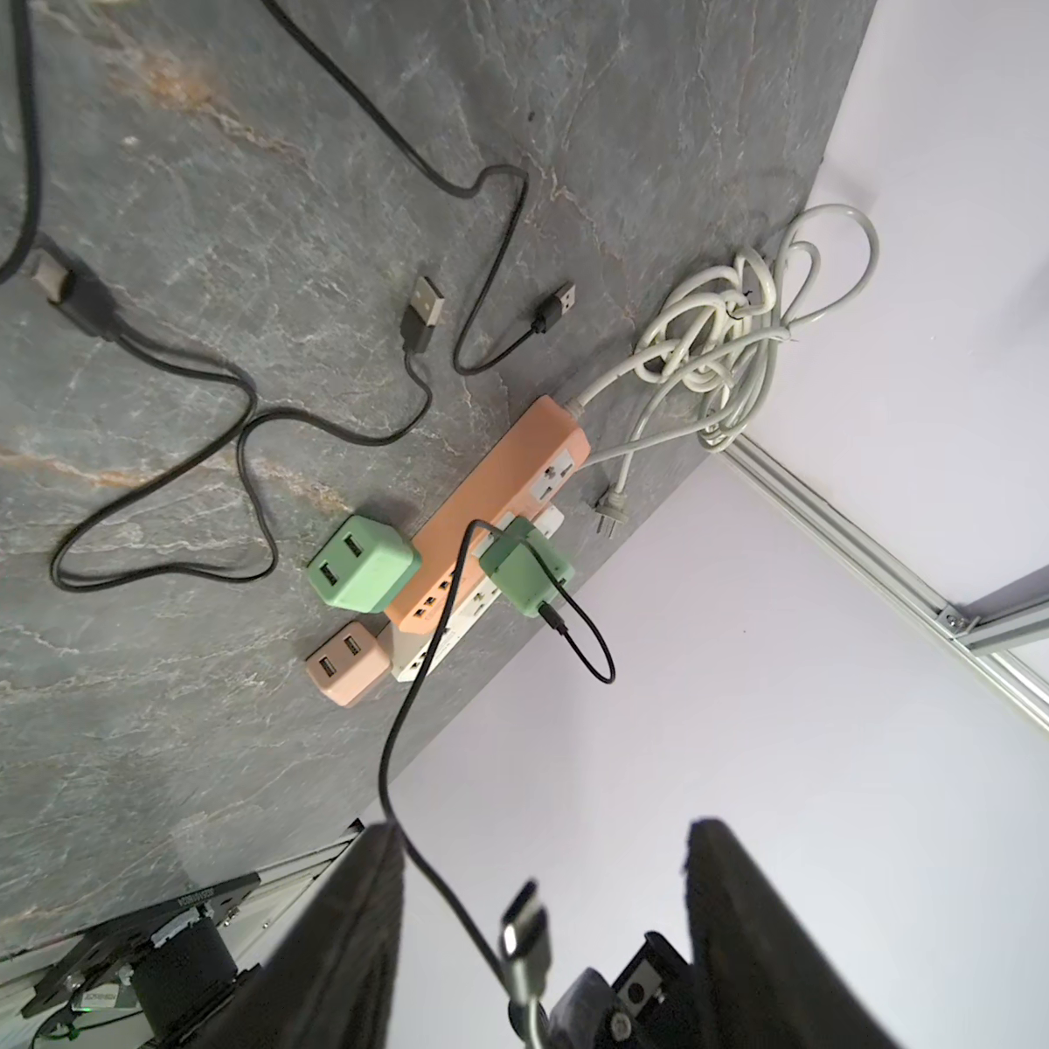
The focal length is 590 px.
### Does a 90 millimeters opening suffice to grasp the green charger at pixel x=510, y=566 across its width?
yes

